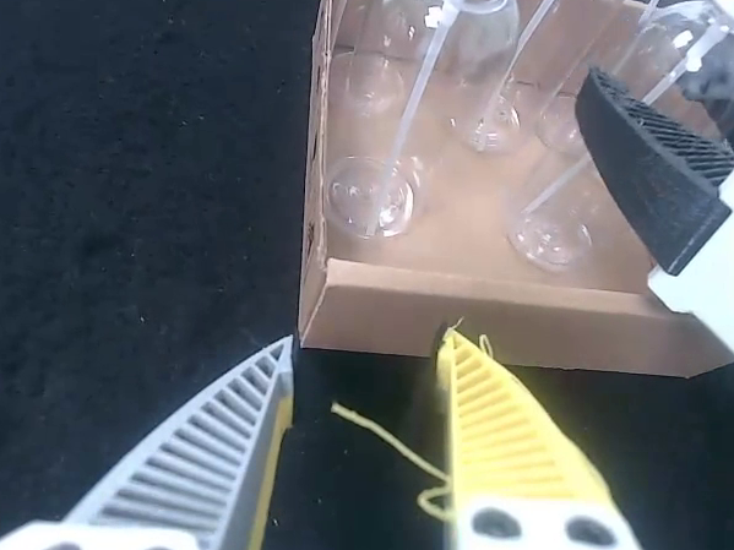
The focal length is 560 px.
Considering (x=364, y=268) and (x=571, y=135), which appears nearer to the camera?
(x=364, y=268)

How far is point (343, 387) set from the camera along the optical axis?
17.8 centimetres

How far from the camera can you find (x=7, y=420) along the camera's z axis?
15.3 centimetres

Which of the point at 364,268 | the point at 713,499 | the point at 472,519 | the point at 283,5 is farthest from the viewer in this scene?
the point at 283,5

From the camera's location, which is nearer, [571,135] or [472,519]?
[472,519]

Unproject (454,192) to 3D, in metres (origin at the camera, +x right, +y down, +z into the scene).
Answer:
(0.035, -0.033, 0.225)

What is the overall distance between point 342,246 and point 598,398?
0.10m

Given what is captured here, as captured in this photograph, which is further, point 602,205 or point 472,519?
point 602,205

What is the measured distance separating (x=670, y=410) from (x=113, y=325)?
19.3 cm

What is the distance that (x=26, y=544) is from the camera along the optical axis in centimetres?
6.9

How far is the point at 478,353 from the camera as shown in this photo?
0.12 metres

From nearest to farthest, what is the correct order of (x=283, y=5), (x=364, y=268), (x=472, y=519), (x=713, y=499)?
(x=472, y=519) → (x=364, y=268) → (x=713, y=499) → (x=283, y=5)

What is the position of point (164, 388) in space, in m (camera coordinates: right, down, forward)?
(-0.061, 0.034, 0.167)

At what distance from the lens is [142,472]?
8.7 cm

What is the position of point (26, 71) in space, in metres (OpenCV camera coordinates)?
(-0.131, -0.078, 0.212)

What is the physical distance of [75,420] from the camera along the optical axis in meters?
0.16

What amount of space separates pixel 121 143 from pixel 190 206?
1.46 inches

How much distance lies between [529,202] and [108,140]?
0.17 metres

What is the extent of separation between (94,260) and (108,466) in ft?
0.22

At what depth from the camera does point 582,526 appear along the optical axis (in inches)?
3.07

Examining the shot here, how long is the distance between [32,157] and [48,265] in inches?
1.77

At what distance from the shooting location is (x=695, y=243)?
140 mm

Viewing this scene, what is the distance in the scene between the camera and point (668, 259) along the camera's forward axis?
148mm
